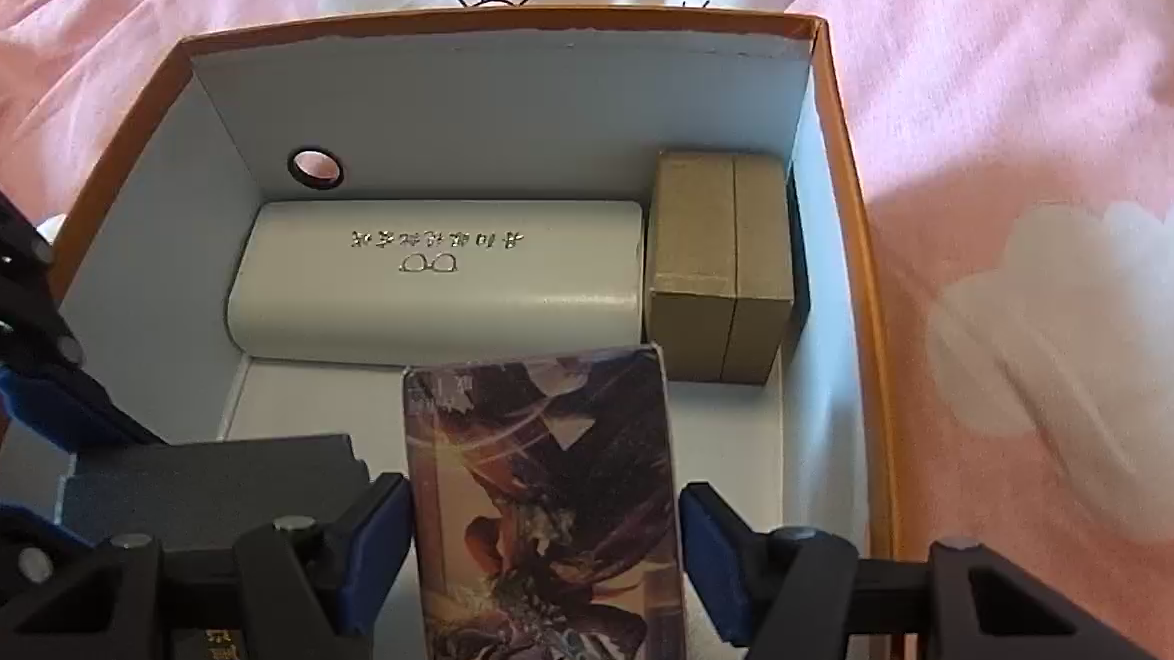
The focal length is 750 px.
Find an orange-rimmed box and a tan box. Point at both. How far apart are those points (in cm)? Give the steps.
Orange-rimmed box: pixel (462, 101), depth ≈ 24.2 cm
Tan box: pixel (690, 268), depth ≈ 22.5 cm
Gap across the image ≈ 9.1 cm
Depth gap = 24.2 - 22.5 = 1.7 cm
Distance = √(gap across the image² + depth gap²) = √(9.1² + 1.7²) = 9.3 cm
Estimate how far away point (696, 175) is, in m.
0.241
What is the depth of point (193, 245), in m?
0.253
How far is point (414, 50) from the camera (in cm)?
22.5
